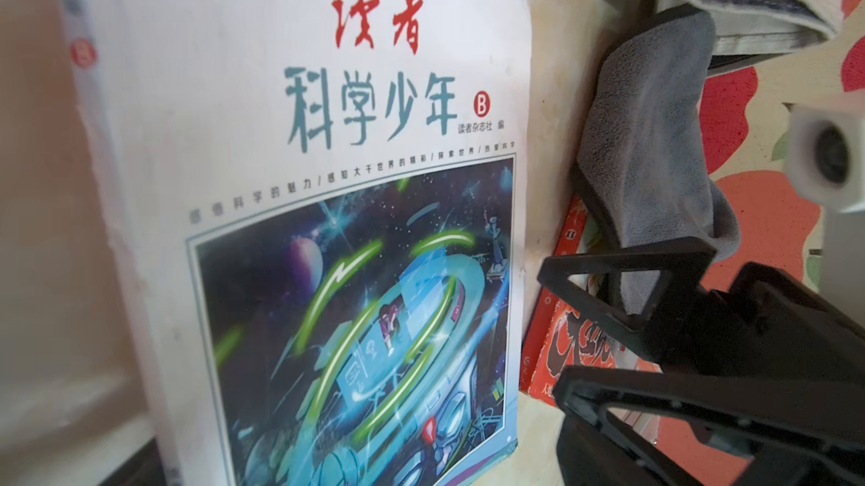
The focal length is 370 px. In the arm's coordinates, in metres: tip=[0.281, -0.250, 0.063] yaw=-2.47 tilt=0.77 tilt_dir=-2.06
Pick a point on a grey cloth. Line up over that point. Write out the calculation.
Grey cloth: pixel (646, 138)
Going straight down, the gripper lands at: (304, 365)
Gap right in the image ≈ 0.271 m
Gap up in the image ≈ 0.073 m
Image right, in the arm's axes = (cos(yaw), sin(yaw)) = (cos(-2.47), sin(-2.47)) = (-0.783, -0.622)
Image up, in the arm's axes = (-sin(yaw), cos(yaw)) = (0.622, -0.783)
Move = gap right × image right + gap up × image up = 0.271 × (-0.783, -0.622) + 0.073 × (0.622, -0.783) = (-0.167, -0.226) m
Target = tip + move = (0.281, -0.250) + (-0.167, -0.226) = (0.114, -0.476) m
Distance to move = √((-0.167)² + (-0.226)²) = 0.281 m
Already lined up (within 0.02 m)? 0.281 ≥ 0.02, so no
